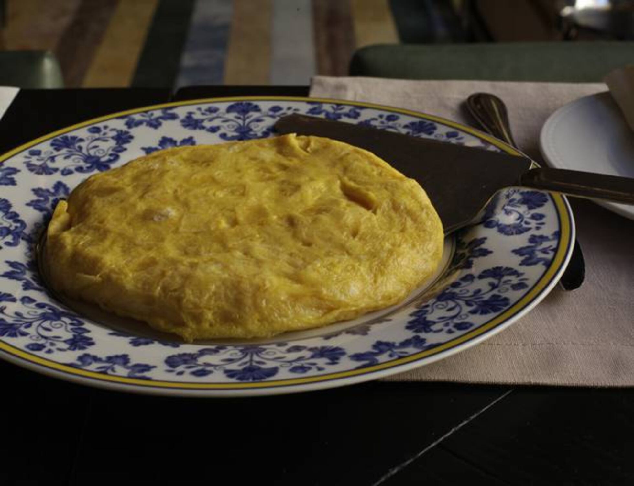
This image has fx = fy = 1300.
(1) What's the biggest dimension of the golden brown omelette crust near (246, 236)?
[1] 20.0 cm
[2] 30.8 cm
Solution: [1]
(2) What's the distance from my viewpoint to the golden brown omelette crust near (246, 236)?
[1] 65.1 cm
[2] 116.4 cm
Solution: [1]
